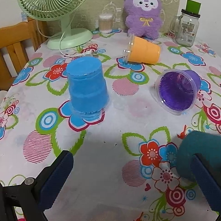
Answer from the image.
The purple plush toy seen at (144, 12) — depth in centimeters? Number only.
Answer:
39.6
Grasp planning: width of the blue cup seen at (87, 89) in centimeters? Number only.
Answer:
5.9
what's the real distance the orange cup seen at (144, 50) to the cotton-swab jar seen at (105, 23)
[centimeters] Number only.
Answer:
28.1
